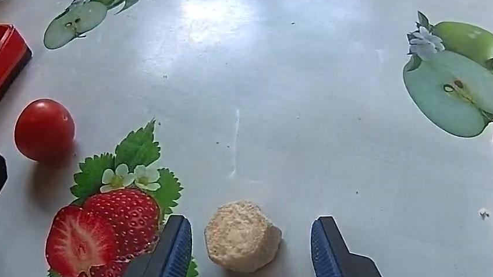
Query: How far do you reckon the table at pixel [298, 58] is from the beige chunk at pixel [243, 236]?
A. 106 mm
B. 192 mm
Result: A
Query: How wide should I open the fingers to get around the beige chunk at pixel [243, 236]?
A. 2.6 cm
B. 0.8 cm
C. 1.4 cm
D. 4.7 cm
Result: A
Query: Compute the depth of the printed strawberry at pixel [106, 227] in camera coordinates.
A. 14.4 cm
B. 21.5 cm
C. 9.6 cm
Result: A
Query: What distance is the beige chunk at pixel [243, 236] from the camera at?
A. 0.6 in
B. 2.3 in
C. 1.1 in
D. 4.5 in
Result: D
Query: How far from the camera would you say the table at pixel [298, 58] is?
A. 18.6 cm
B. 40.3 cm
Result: A
